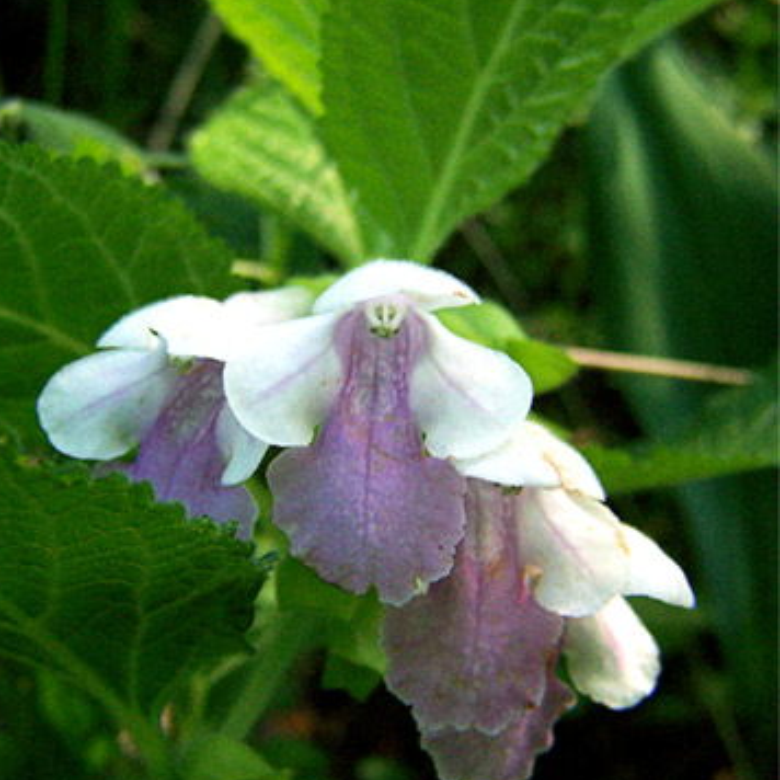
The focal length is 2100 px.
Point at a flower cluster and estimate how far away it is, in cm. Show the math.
Location: (391, 494)
Opposite edges: (141, 310), (649, 686)
Span in pixels = √((649 - 141)² + (686 - 310)²) = 632 px
Actual span ≈ 7.2 cm
Distance from the camera = focal length · actual span / span in pixels = 2100 · 7.2 / 632 = 23.9 cm
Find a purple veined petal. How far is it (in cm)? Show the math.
Location: (371, 478)
Opposite edges: (360, 310), (382, 599)
Span in pixels = √((382 - 360)² + (599 - 310)²) = 290 px
Actual span ≈ 3.2 cm
Distance from the camera = focal length · actual span / span in pixels = 2100 · 3.2 / 290 = 23.2 cm
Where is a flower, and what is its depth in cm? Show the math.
Location: (524, 616)
Opposite edges: (454, 778), (590, 467)
Span in pixels = √((590 - 454)² + (778 - 467)²) = 339 px
Actual span ≈ 3.9 cm
Distance from the camera = focal length · actual span / span in pixels = 2100 · 3.9 / 339 = 24.2 cm
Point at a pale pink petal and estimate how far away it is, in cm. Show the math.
Location: (474, 632)
Opposite edges: (454, 728), (502, 491)
Span in pixels = √((502 - 454)² + (728 - 491)²) = 242 px
Actual span ≈ 2.8 cm
Distance from the camera = focal length · actual span / span in pixels = 2100 · 2.8 / 242 = 24.3 cm
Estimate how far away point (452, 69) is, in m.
0.281
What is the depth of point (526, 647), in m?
0.241
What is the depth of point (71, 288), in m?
0.272
